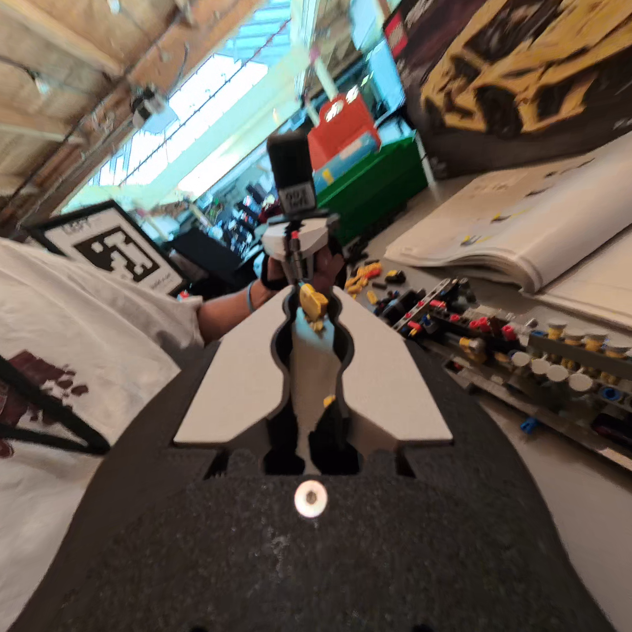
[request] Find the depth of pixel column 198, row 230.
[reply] The camera is 1.632 m from pixel column 198, row 230.
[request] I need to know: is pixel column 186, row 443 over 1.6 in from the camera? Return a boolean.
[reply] true
